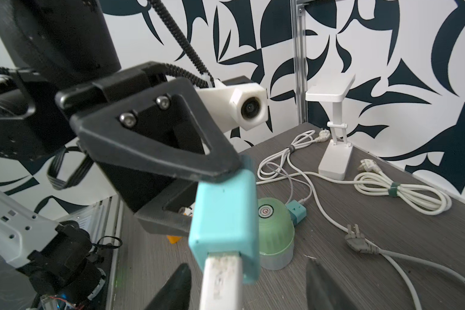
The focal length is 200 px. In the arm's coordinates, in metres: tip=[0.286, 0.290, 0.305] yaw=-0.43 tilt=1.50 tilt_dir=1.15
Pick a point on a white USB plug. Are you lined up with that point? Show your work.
White USB plug: at (221, 287)
Going straight down, the gripper lands: below the picture
Gap right in the picture ≈ -0.007 m
Gap up in the picture ≈ -0.018 m (as if seen from straight overhead; perspective puts the point's pixel above the landing spot)
Picture right, in the arm's axes = (cos(yaw), sin(yaw)) = (cos(-0.43), sin(-0.43)) = (0.909, -0.417)
Picture up, in the arm's axes = (-sin(yaw), cos(yaw)) = (0.417, 0.909)
Move = gap right * picture right + gap up * picture up = -0.007 * (0.909, -0.417) + (-0.018) * (0.417, 0.909) = (-0.014, -0.013) m
Target = tip + move = (0.286, 0.290) + (-0.014, -0.013) = (0.272, 0.277) m
Distance to move = sqrt((-0.014)^2 + (-0.013)^2) = 0.019 m
Lined up (within 0.02 m)? 0.019 < 0.02, so yes
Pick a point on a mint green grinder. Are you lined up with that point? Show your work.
Mint green grinder: at (275, 225)
Going straight down, the gripper lands: below the picture
Gap right in the picture ≈ 0.004 m
Gap up in the picture ≈ 0.172 m
Picture right, in the arm's axes = (cos(yaw), sin(yaw)) = (cos(-0.43), sin(-0.43)) = (0.909, -0.417)
Picture up, in the arm's axes = (-sin(yaw), cos(yaw)) = (0.417, 0.909)
Move = gap right * picture right + gap up * picture up = 0.004 * (0.909, -0.417) + 0.172 * (0.417, 0.909) = (0.075, 0.155) m
Target = tip + move = (0.286, 0.290) + (0.075, 0.155) = (0.361, 0.445) m
Distance to move = sqrt(0.075^2 + 0.155^2) = 0.172 m
Lined up (within 0.02 m)? 0.172 >= 0.02, so no
